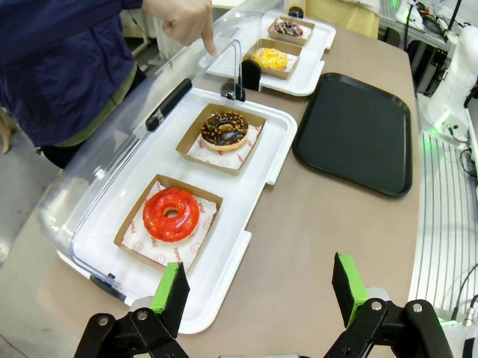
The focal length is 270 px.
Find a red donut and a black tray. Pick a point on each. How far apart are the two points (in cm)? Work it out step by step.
Red donut: pixel (166, 229), depth ≈ 39.9 cm
Black tray: pixel (354, 137), depth ≈ 55.6 cm
Difference across the image ≈ 40.3 cm
Depth difference = 55.6 - 39.9 = 15.7 cm
Straight-line distance = sqrt(difference across the image^2 + depth difference^2) = sqrt(40.3^2 + 15.7^2) = 43.3 cm
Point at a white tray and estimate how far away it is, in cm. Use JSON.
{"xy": [213, 270], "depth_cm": 39.6}
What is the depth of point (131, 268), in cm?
39.5
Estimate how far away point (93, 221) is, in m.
0.442
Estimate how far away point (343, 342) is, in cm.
7.2
